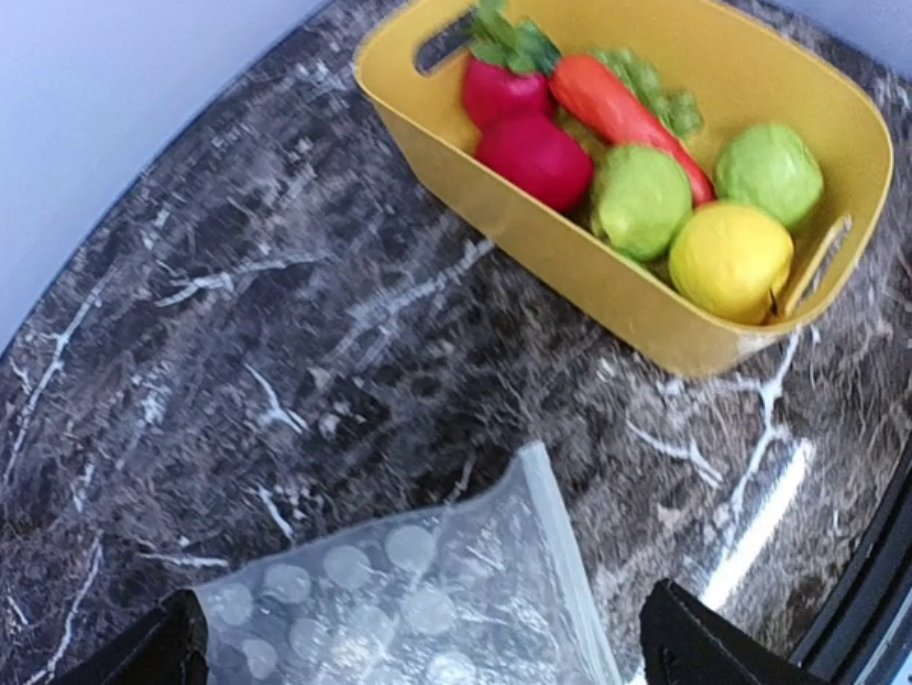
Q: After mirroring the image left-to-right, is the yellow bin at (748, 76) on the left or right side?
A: Left
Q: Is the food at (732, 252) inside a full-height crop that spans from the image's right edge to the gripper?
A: Yes
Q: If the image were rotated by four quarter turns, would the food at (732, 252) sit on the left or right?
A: Right
